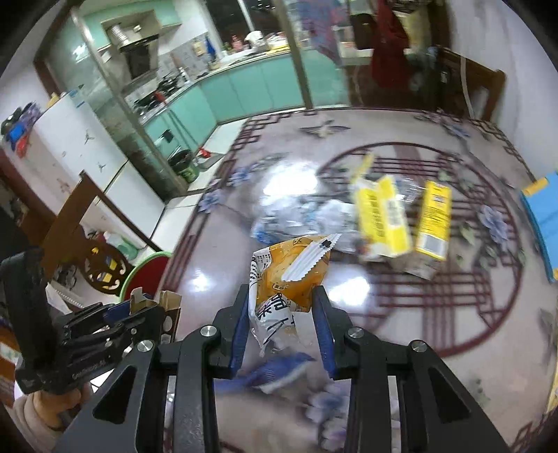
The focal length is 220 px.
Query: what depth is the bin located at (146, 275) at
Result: ~54.4 centimeters
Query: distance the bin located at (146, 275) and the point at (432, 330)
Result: ~67.8 centimeters
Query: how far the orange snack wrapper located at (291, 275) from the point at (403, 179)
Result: ~35.0 centimeters
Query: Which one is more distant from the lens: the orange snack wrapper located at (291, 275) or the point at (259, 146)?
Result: The point at (259, 146)
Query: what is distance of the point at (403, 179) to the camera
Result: ~34.3 centimeters
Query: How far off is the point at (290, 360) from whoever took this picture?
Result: ~23.4 centimeters
